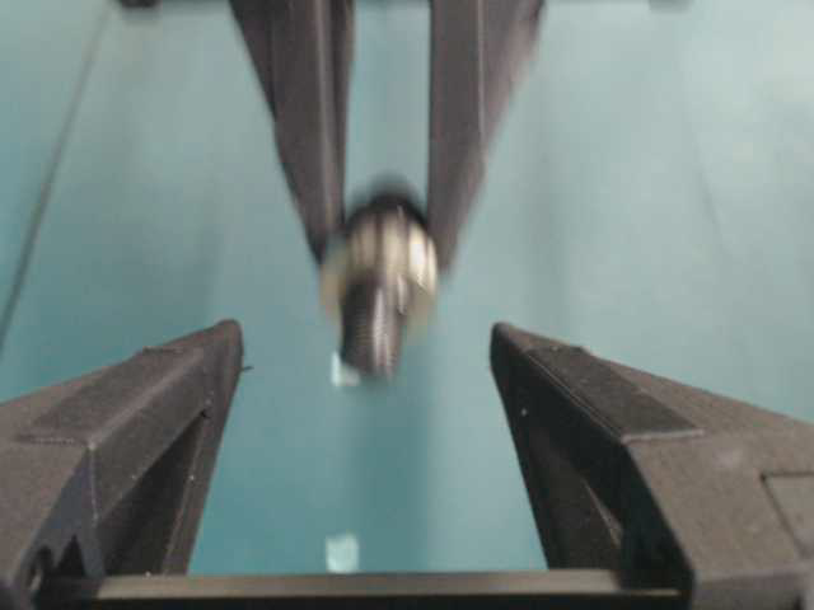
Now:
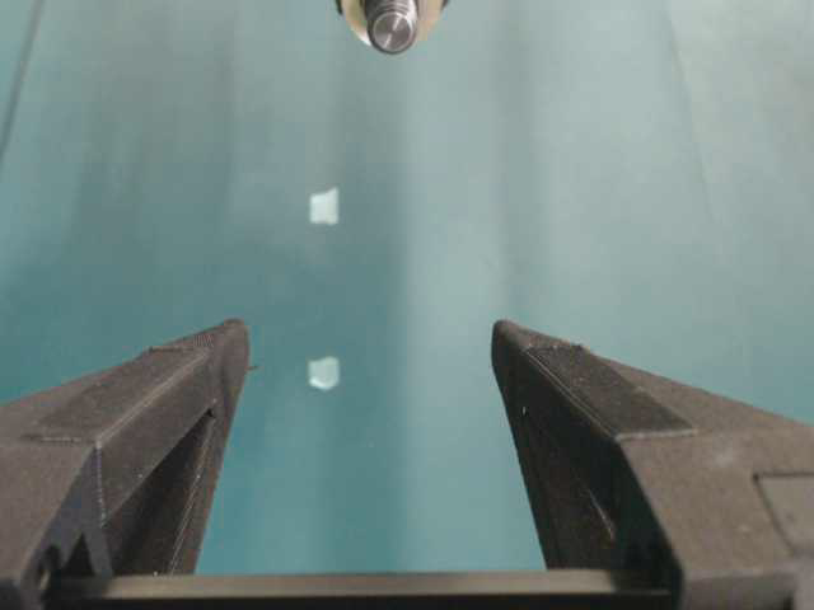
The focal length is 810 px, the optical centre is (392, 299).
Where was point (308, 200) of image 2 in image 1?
[331, 363]
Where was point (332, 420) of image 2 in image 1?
out of view
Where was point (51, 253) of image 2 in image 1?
hidden
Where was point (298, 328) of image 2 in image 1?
[318, 511]
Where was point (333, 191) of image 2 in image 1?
hidden
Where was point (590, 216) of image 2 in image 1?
hidden
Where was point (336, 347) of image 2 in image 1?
[359, 534]
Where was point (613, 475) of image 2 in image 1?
on the gripper
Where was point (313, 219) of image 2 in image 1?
[336, 384]
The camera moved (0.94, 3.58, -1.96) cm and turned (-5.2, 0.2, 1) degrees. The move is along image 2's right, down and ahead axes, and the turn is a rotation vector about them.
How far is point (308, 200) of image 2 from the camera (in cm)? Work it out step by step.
Match in image 1: (331, 363)
Lens distortion: small
Corrected for the turn = (331, 363) rotated by (5.2, -0.2, -1) degrees = (329, 290)
Disparity in y = 290 - 200 = 90 px
Pixels from centre = 290 - 299 = -9 px
Depth = (focal length * move down - pixels from centre * move ahead) / disparity = (810 * 3.58 - (-9) * (-1.96)) / 90 = (2899.8 - 17.64) / 90 = 2882.16 / 90 = 32.0 cm
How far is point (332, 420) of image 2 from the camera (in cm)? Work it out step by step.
Match in image 1: out of view, so can't triangulate
Depth by eye ~ 28.2 cm
